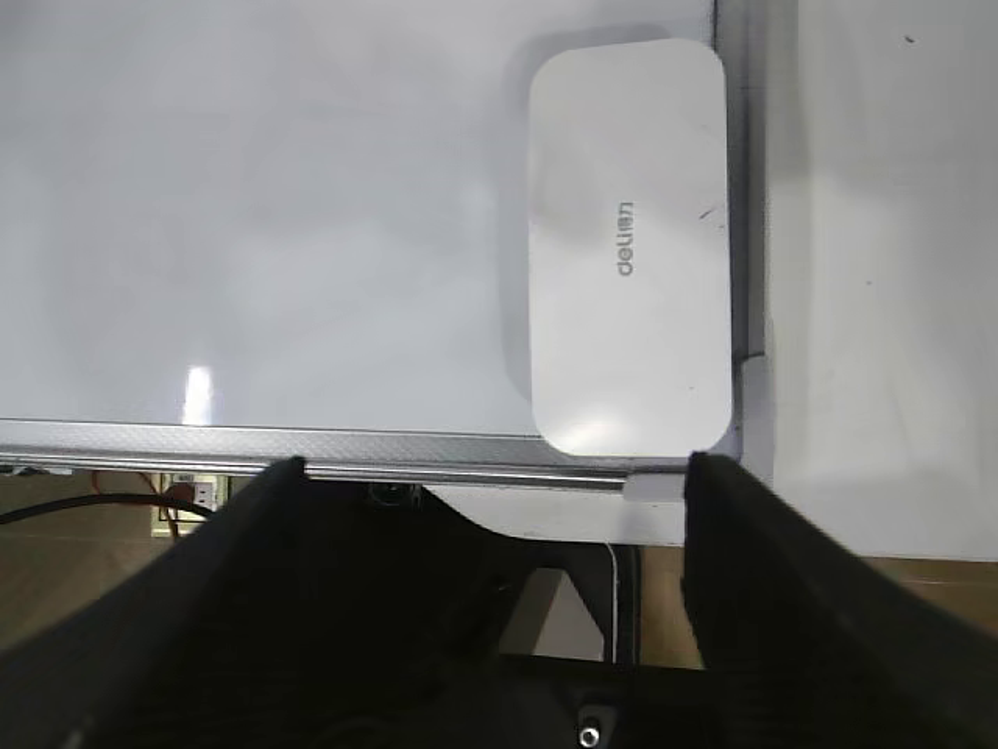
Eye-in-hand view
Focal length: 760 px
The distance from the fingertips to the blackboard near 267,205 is 21.0 centimetres.
